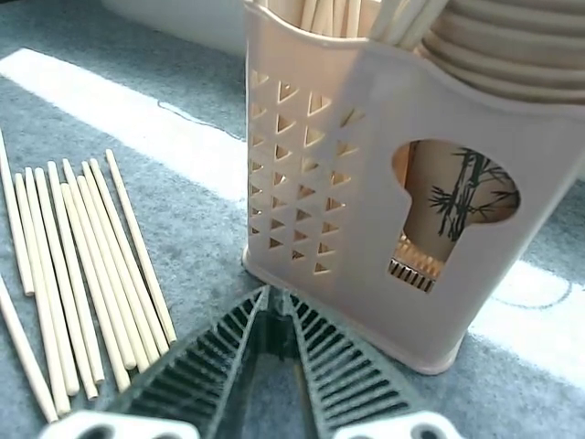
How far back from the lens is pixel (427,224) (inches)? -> About 7.1 inches.
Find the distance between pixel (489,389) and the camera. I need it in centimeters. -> About 22.1 centimeters.
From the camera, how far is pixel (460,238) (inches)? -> About 6.5 inches.
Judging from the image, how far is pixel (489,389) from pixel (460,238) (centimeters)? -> About 10.7 centimeters.
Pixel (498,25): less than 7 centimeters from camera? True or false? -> False.
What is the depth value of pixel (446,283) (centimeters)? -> About 18.2 centimeters.
